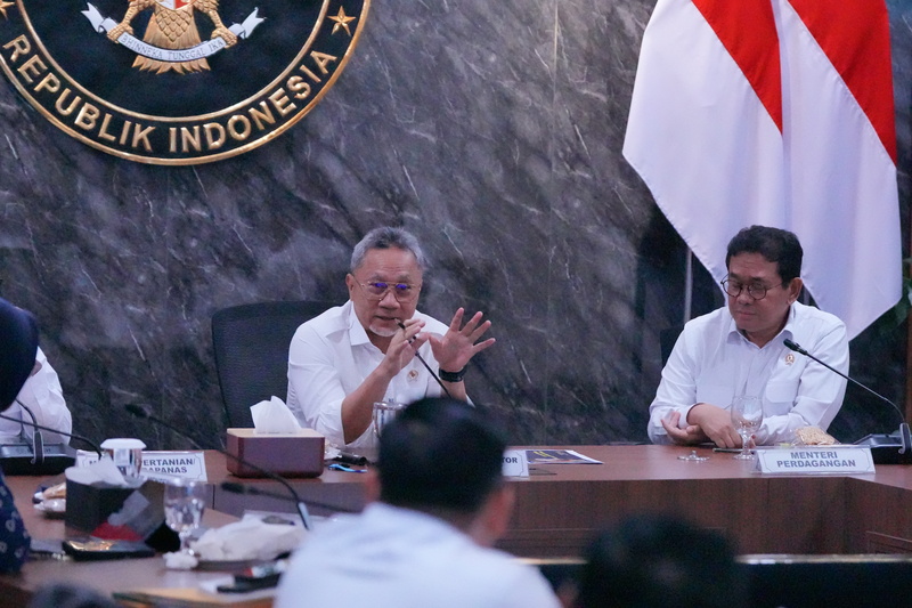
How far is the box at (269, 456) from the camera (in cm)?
975.1
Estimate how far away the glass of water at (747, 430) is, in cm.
1022.9
